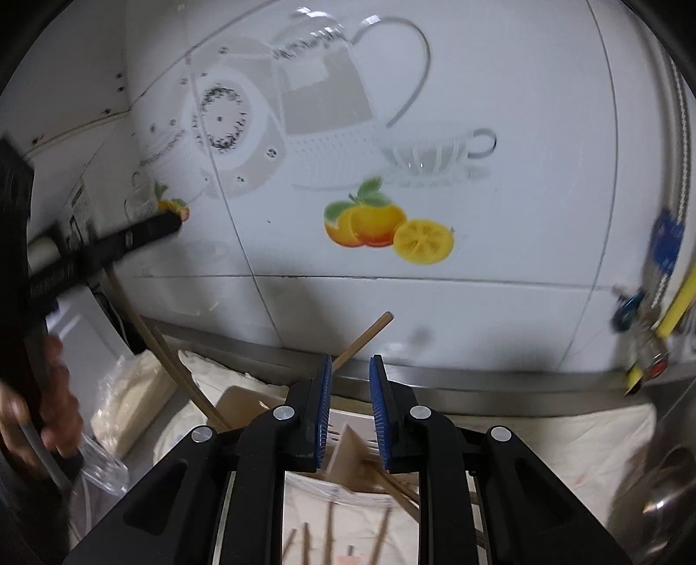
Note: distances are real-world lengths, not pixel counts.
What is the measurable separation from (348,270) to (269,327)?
0.15 metres

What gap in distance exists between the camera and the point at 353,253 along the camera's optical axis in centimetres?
21.8

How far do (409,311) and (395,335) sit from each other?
35mm

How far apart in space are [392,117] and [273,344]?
29.5cm

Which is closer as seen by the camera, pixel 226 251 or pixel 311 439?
pixel 311 439

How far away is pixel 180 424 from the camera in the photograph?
34.9cm

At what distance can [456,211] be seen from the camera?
169 millimetres

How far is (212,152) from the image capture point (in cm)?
19.6

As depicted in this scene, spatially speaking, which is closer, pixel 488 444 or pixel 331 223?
pixel 488 444

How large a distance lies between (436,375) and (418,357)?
2.8 cm

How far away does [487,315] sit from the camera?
0.691ft

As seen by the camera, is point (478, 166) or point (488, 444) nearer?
point (488, 444)

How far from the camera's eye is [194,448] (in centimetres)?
5.8

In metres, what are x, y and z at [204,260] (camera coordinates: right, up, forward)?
(-0.172, 0.042, 0.288)

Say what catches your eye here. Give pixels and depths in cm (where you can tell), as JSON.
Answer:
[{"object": "pale cream cloth", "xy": [587, 443]}, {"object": "steel sink basin", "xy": [670, 500]}, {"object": "steel-edged worktop", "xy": [500, 383], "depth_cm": 23.1}]

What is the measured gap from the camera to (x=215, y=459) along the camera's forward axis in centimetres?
5.9

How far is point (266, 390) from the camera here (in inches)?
12.64

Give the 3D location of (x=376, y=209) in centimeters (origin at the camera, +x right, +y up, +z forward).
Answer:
(2.1, 6.3, 18.9)
